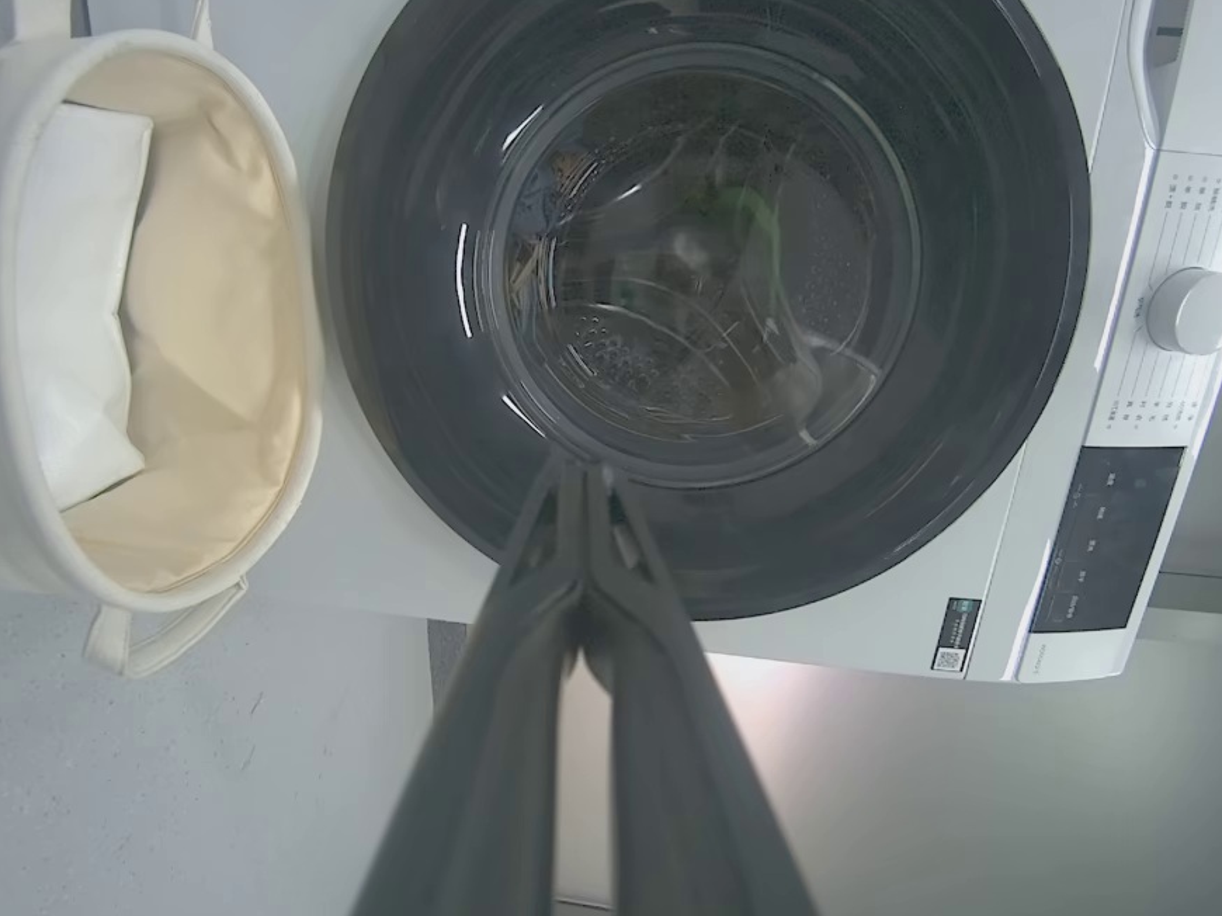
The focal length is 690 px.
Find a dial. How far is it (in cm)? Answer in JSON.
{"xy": [1196, 306], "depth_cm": 36.0}
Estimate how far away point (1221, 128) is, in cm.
34.1
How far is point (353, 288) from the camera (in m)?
0.447
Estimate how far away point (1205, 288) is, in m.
0.358
